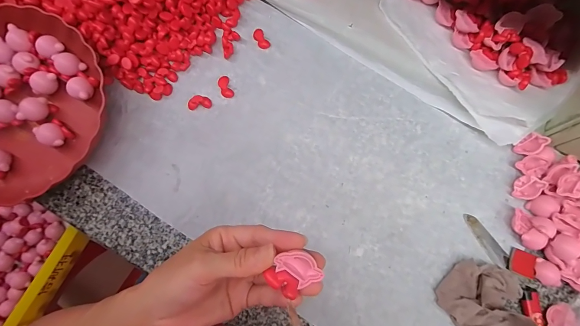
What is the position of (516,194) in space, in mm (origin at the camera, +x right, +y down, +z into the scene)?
(286, 40, 390)

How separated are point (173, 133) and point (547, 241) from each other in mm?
478

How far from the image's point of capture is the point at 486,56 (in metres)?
0.400

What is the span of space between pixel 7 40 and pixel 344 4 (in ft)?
1.446

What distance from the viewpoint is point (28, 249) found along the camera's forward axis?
591mm

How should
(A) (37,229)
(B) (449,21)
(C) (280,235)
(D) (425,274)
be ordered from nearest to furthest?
(C) (280,235)
(D) (425,274)
(B) (449,21)
(A) (37,229)

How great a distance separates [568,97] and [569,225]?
15.8 cm

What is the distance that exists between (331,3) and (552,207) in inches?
14.94

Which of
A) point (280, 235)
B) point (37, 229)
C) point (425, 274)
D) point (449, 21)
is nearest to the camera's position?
point (280, 235)

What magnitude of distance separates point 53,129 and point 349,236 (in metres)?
0.394

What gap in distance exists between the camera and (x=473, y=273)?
1.191 feet

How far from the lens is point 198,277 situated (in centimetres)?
21.6

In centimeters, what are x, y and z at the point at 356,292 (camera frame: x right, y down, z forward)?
(8.0, 15.5, 37.0)

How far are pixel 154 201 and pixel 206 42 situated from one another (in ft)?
0.738

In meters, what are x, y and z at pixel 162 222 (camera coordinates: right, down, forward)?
(-0.160, 0.075, 0.388)

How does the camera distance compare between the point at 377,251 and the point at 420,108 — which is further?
the point at 420,108

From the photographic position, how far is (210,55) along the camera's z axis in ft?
1.451

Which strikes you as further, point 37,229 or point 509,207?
point 37,229

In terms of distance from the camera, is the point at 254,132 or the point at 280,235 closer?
the point at 280,235

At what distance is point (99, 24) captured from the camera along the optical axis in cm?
39.6

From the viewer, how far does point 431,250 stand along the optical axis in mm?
382

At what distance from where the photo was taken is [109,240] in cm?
38.5

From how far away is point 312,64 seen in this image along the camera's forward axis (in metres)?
0.433
